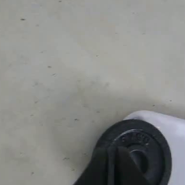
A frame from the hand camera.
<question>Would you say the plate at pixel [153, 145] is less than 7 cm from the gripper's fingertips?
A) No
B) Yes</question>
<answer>A) No</answer>
